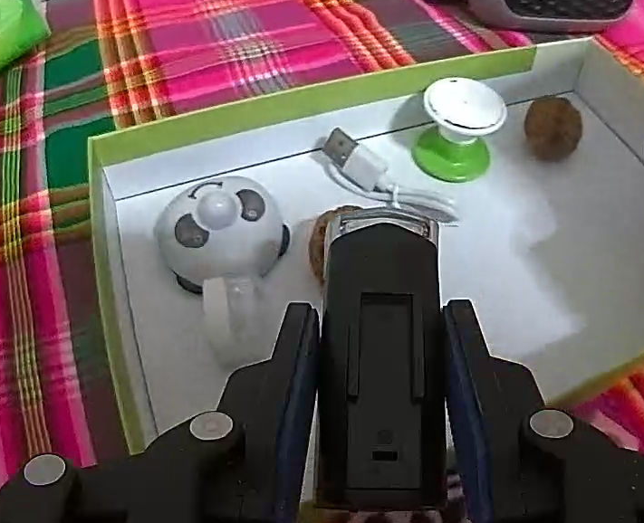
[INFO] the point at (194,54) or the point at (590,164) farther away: point at (194,54)
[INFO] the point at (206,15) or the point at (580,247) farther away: point at (206,15)
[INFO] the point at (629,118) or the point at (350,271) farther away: point at (629,118)
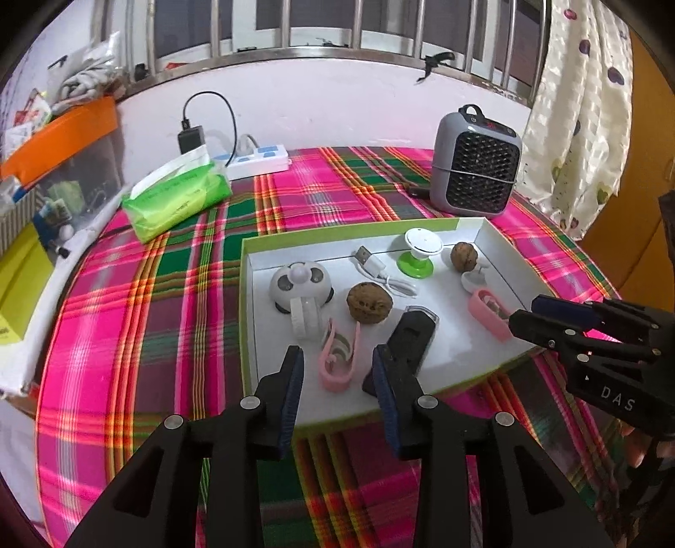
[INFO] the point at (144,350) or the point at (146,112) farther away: point at (146,112)
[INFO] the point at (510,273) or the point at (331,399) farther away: point at (510,273)
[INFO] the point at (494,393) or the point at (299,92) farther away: point at (299,92)
